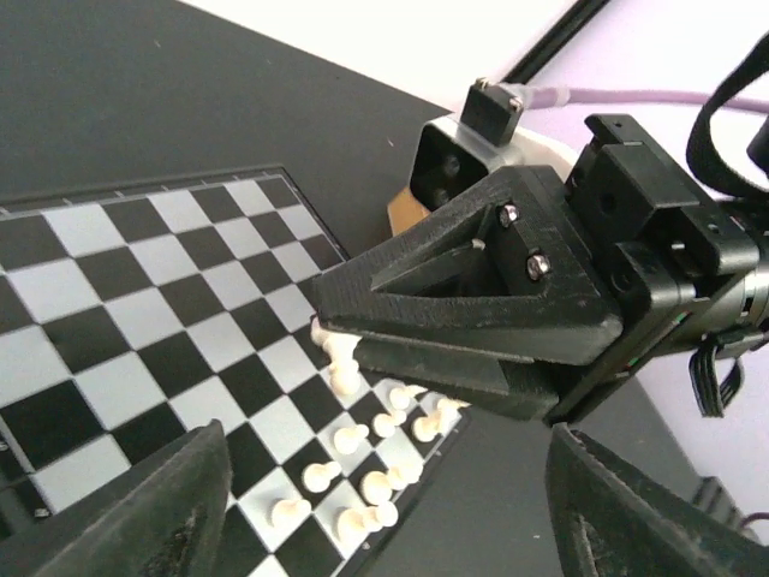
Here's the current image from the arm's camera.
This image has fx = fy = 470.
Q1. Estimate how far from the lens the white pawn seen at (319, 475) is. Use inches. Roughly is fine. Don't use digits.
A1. Eleven inches

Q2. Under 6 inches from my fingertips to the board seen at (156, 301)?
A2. No

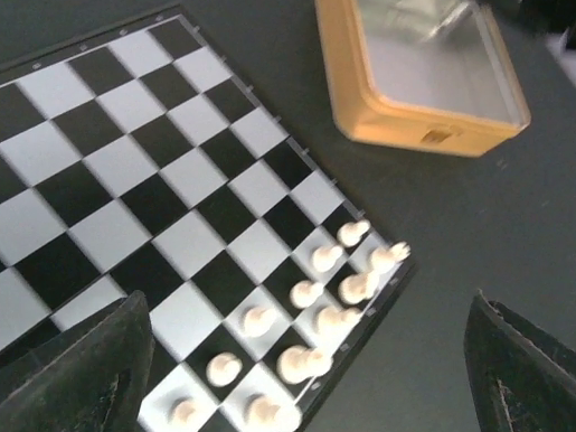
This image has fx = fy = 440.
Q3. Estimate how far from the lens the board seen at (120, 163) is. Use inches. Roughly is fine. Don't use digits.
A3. Eleven inches

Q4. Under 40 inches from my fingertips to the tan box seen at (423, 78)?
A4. Yes

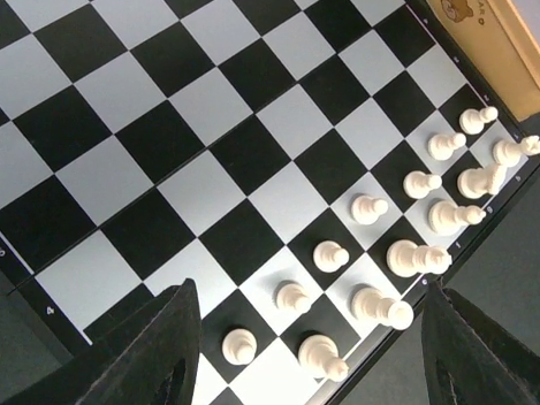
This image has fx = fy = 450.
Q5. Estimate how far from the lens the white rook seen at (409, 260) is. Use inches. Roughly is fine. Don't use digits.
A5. Nine inches

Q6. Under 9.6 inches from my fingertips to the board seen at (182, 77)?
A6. Yes

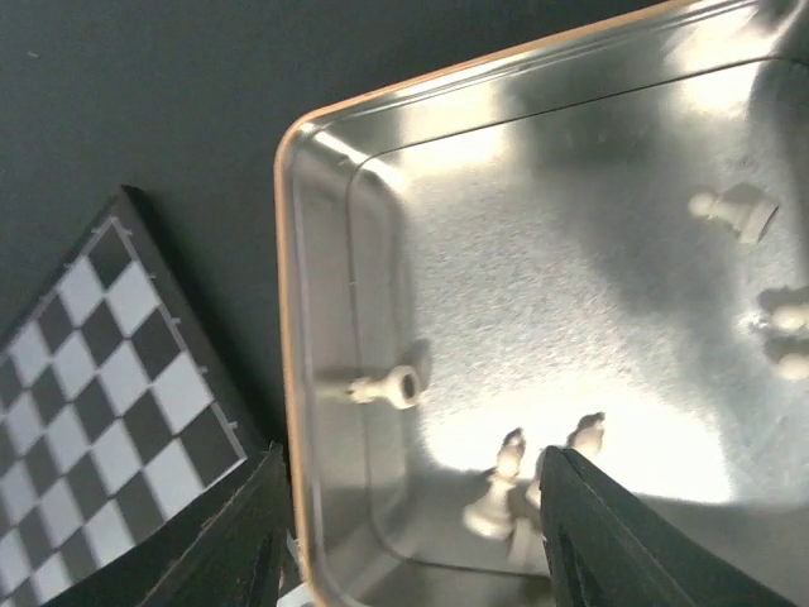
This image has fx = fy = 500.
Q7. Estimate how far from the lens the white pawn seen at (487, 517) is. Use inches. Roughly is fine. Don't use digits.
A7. Seven inches

